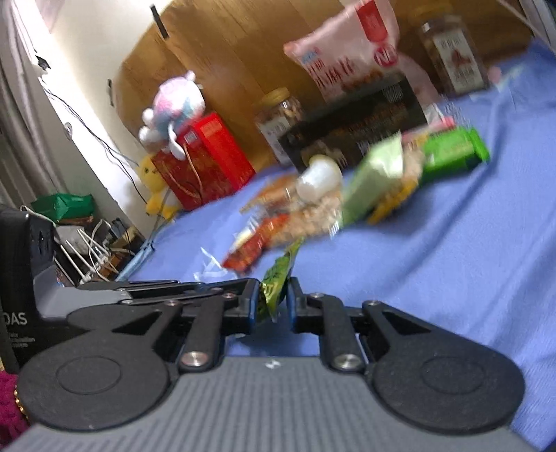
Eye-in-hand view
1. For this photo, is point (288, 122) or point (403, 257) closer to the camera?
point (403, 257)
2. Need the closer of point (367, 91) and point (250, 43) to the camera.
point (367, 91)
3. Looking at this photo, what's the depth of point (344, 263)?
approx. 195 mm
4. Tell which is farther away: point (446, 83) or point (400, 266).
point (446, 83)
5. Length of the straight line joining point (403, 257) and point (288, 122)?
approx. 385 mm
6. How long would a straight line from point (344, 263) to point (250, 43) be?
approx. 521 mm
